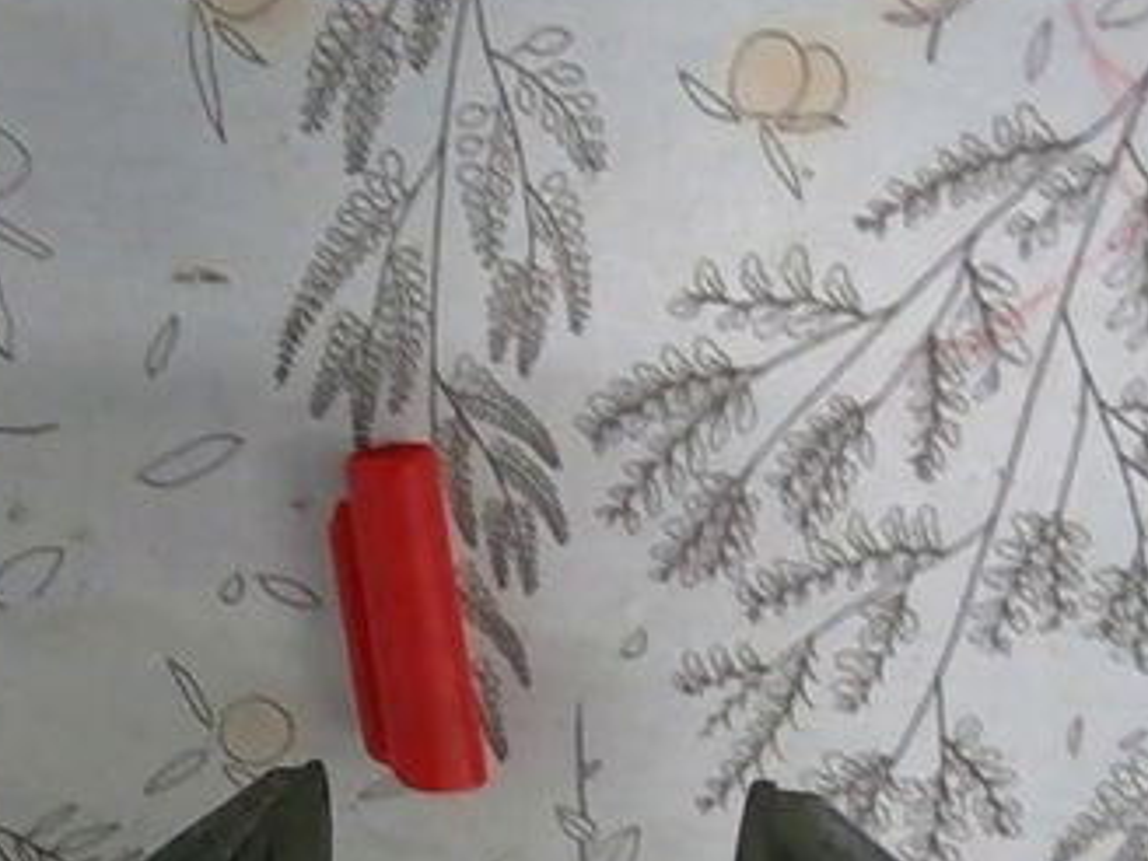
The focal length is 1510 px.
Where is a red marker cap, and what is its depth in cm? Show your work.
Pixel: (386, 530)
Endpoints: (376, 450), (430, 789)
Span in pixels = √((430 − 376)² + (789 − 450)²) = 343 px
Actual span ≈ 4.2 cm
Distance from the camera = focal length × actual span ÷ span in pixels = 1510 × 4.2 ÷ 343 = 18.5 cm
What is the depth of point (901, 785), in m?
0.198
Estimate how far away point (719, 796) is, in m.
0.196
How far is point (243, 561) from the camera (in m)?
0.183
